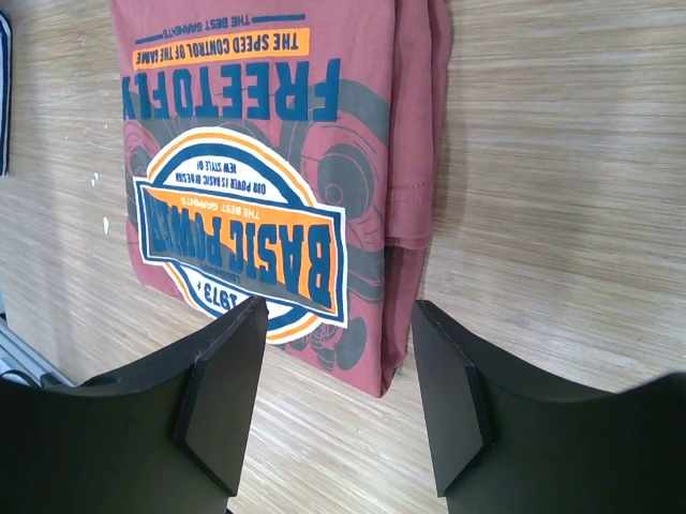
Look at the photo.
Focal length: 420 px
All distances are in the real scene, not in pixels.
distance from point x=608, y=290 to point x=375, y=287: 3.7 inches
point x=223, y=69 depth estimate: 8.7 inches
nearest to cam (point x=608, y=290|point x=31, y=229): point x=608, y=290
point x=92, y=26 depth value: 13.2 inches
